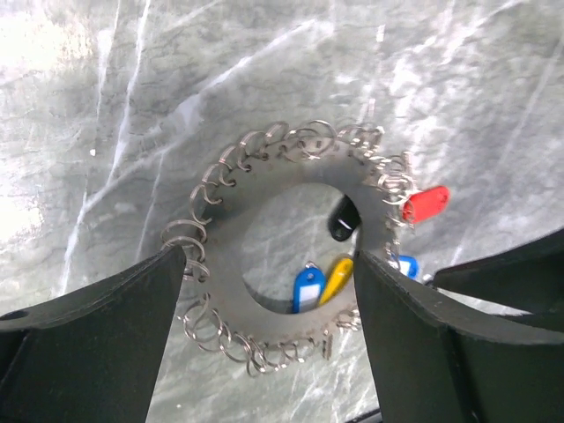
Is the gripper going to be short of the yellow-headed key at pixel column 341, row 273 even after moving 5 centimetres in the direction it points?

no

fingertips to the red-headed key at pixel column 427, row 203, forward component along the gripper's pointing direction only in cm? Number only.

9.1

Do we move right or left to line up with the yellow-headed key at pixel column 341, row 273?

right

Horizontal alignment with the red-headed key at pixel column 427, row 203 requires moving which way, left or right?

right

